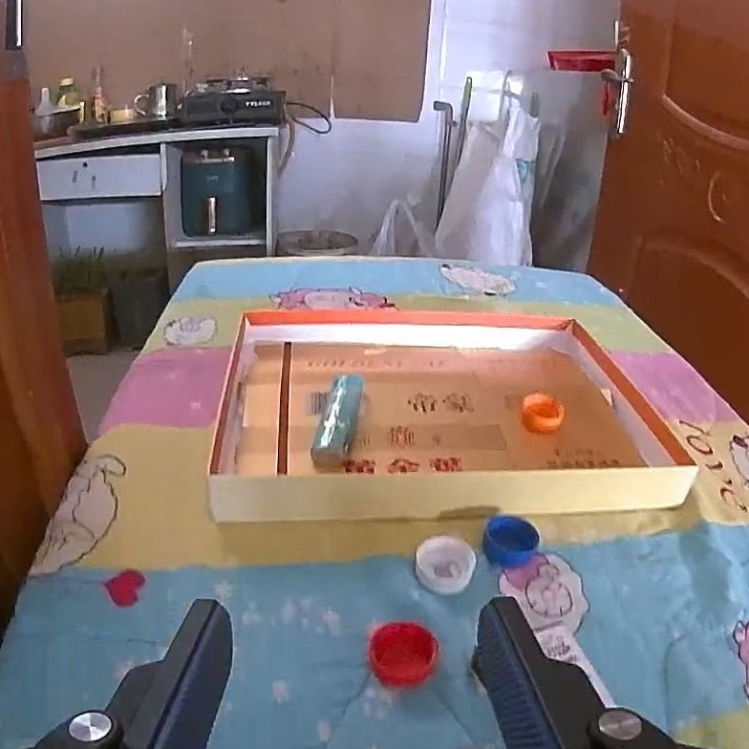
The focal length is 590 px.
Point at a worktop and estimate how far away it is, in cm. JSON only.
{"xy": [728, 586], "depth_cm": 28.4}
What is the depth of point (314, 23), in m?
1.690
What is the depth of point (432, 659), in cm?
24.5
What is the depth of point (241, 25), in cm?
167.0
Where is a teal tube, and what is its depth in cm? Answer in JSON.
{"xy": [336, 418], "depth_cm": 38.3}
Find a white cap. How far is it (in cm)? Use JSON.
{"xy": [446, 562], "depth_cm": 29.8}
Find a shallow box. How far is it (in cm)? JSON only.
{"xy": [451, 502], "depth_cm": 32.5}
